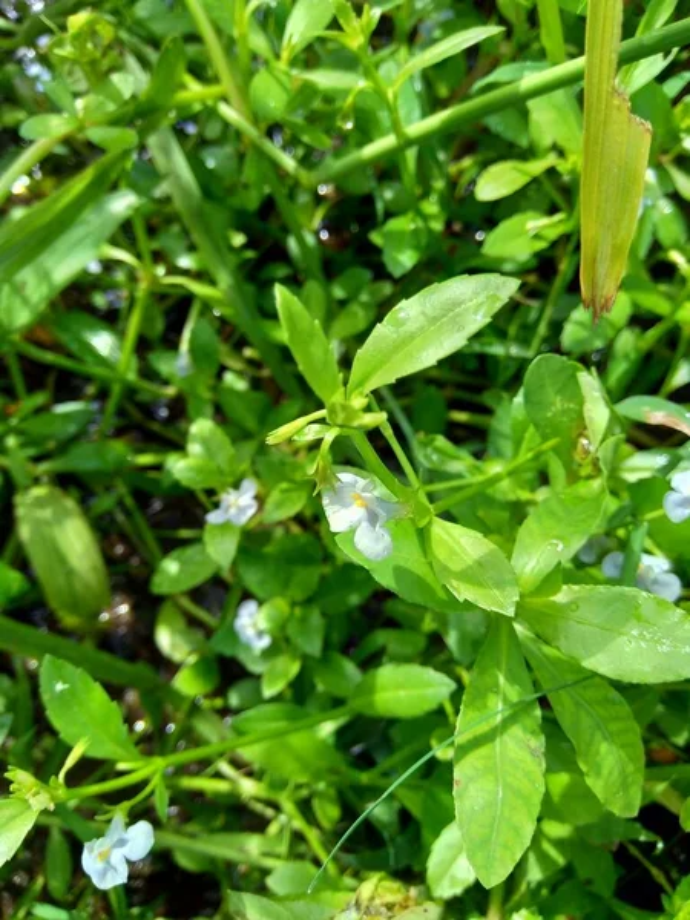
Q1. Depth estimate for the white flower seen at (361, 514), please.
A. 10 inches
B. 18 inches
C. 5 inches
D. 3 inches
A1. C. 5 inches

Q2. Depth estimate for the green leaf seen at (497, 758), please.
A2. 6 inches.

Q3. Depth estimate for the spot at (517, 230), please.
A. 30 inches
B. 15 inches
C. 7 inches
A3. C. 7 inches

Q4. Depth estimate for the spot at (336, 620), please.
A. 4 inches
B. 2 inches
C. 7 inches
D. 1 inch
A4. C. 7 inches

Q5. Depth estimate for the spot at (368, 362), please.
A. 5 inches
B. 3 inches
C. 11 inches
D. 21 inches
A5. A. 5 inches

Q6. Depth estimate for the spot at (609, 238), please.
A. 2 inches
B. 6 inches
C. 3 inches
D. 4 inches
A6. B. 6 inches

